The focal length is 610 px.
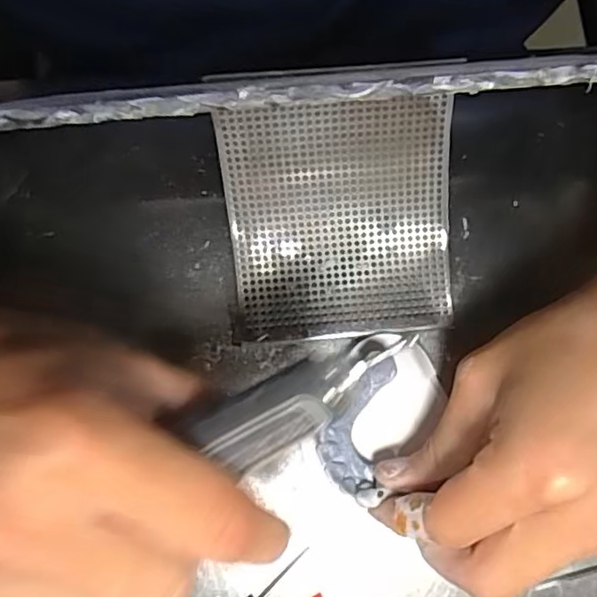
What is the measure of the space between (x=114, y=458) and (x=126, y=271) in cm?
15.7

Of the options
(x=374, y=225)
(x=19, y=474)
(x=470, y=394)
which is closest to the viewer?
(x=19, y=474)

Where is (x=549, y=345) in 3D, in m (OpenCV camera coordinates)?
(0.084, 0.016, 0.198)

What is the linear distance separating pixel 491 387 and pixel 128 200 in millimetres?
188

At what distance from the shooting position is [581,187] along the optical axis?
11.54 inches

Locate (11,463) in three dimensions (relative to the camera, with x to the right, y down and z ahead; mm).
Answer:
(-64, 37, 141)

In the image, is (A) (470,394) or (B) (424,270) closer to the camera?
(A) (470,394)

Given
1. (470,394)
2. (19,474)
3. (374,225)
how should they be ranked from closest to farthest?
1. (19,474)
2. (470,394)
3. (374,225)

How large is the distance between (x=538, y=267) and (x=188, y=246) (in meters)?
0.173

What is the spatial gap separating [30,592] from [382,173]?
7.86 inches

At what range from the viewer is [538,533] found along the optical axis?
0.187 m

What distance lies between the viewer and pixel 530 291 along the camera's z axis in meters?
0.302

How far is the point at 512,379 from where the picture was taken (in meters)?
0.200

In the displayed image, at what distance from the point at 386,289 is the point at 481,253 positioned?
5.2 cm

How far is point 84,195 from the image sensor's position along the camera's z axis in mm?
295

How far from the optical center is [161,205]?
0.970 feet

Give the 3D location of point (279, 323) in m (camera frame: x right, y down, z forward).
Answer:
(-0.008, 0.011, 0.277)

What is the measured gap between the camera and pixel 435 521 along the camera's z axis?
7.91 inches

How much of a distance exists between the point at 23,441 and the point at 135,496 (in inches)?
1.12

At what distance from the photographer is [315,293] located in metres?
0.279

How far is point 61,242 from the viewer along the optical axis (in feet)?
0.976

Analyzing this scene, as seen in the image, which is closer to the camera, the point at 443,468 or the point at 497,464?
the point at 497,464

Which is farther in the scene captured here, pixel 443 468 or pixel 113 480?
pixel 443 468
